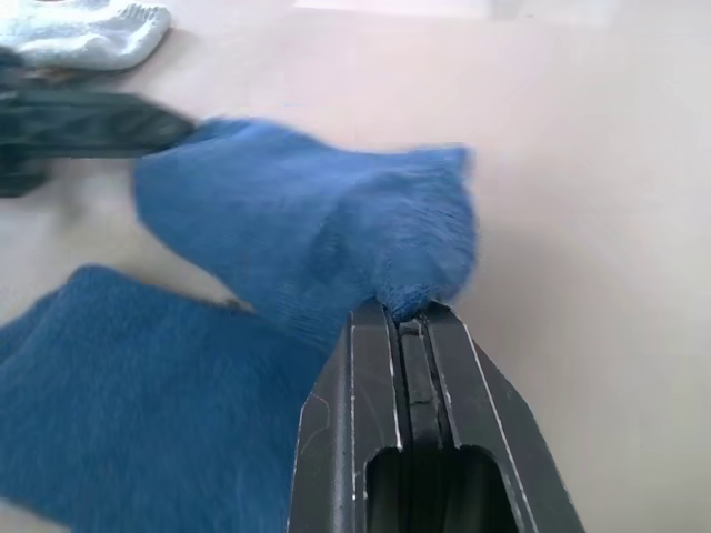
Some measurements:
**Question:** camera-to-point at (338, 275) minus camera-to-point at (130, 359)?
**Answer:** -4cm

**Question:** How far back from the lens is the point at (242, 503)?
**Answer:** 11cm

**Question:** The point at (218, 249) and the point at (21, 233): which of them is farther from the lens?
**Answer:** The point at (21, 233)

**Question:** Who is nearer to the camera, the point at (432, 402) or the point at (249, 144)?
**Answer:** The point at (432, 402)

